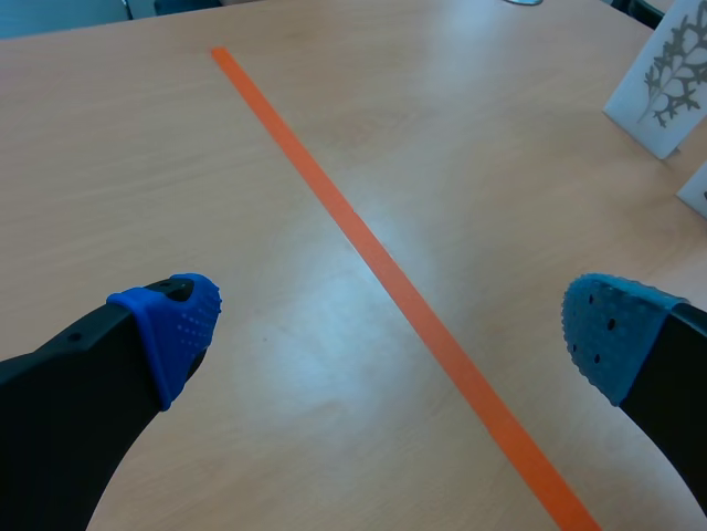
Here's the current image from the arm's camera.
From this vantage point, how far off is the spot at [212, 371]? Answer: Depth: 0.265 m.
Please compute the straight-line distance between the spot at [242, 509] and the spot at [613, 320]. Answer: Close to 0.206 m.
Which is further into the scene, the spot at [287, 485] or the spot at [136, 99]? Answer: The spot at [136, 99], I'd say.
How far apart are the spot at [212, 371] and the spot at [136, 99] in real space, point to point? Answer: approx 0.300 m
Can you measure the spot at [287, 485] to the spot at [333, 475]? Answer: About 0.025 m.
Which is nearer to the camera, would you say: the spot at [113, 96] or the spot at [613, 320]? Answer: It looks like the spot at [613, 320] is nearer.
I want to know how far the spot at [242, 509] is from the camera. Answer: The depth is 0.224 m.
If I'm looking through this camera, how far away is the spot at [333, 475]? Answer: 0.237 m.
